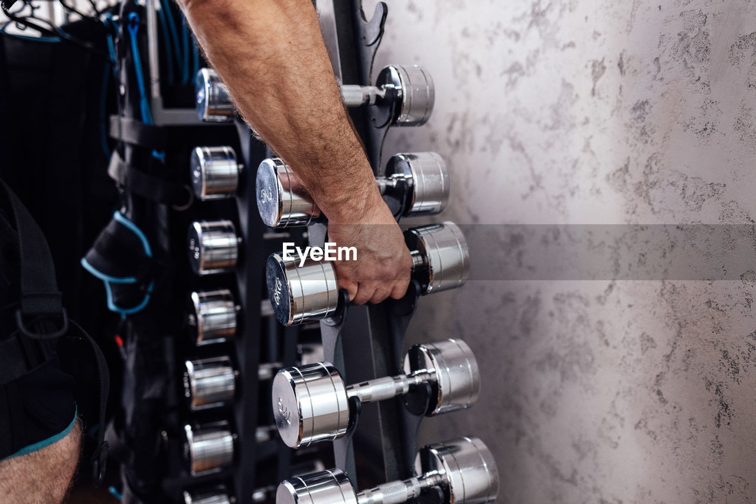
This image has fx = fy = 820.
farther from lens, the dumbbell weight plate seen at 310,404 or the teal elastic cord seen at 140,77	The teal elastic cord.
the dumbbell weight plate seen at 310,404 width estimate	7.9 centimeters.
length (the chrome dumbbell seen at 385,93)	25.5 centimeters.
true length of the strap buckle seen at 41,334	4.5 centimeters.
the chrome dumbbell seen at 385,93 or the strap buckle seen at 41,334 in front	The strap buckle.
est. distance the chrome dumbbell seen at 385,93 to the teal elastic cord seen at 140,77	36.8 centimeters.
